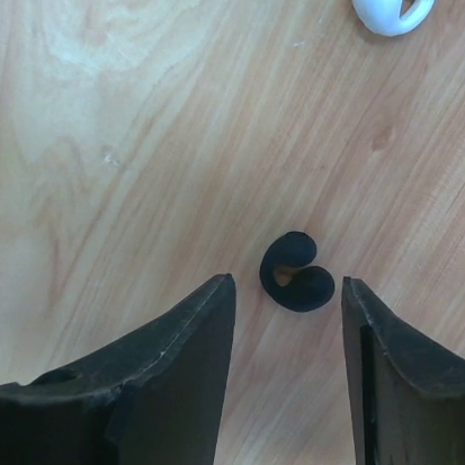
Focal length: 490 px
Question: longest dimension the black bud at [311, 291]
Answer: about 0.028 m

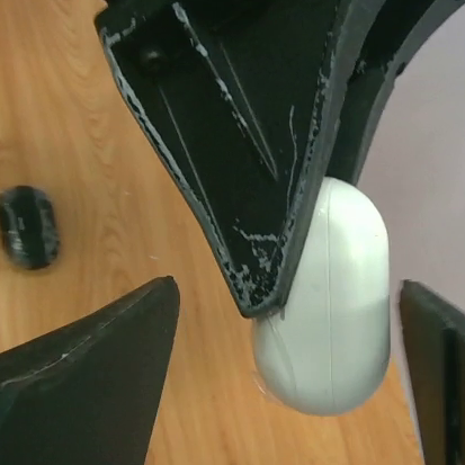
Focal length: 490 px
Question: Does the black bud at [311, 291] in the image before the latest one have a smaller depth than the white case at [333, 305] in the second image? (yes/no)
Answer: no

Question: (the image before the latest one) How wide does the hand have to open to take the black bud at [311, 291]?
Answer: about 0.019 m

